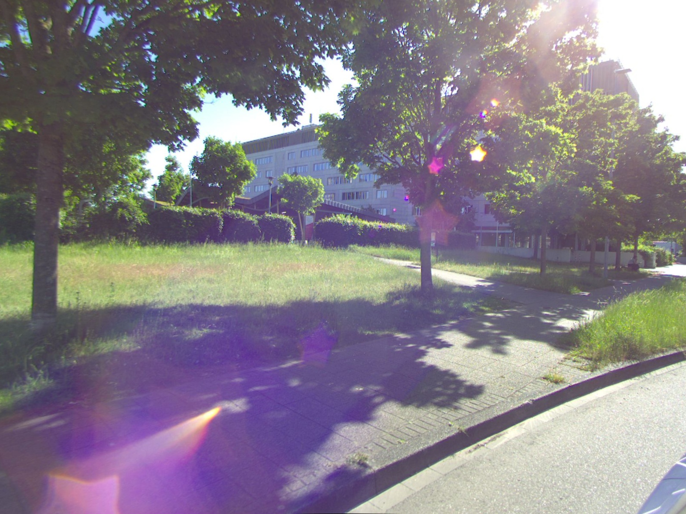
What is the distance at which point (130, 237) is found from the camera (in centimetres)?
2004

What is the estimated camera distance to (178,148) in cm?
724

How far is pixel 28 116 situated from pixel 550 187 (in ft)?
49.8

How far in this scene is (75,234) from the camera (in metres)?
18.4

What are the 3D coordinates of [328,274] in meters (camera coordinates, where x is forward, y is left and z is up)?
(14.07, 0.46, -0.56)

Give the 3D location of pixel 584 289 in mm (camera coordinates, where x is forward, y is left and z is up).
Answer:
(14433, -8249, -1072)

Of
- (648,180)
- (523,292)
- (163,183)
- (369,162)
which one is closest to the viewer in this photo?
(369,162)

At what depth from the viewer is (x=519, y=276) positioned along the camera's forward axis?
53.1 feet

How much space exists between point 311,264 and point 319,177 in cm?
1543

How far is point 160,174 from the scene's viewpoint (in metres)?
30.8

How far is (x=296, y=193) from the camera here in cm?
3105

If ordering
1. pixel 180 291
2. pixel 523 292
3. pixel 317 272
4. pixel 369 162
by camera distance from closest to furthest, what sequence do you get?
pixel 180 291 → pixel 369 162 → pixel 523 292 → pixel 317 272

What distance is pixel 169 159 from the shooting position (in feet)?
103

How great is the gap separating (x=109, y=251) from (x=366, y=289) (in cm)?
1225

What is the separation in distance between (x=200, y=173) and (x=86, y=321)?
21.2 m

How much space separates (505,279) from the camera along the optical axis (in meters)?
16.4

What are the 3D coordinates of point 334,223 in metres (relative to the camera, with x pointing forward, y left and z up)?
(29.77, 0.56, 2.23)

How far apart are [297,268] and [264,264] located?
59.1 inches

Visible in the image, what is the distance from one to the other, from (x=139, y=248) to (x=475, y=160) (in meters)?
14.8

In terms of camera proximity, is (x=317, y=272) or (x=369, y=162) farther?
(x=317, y=272)

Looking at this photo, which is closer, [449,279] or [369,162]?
[369,162]

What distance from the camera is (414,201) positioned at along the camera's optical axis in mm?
11667

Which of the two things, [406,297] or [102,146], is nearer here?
[406,297]
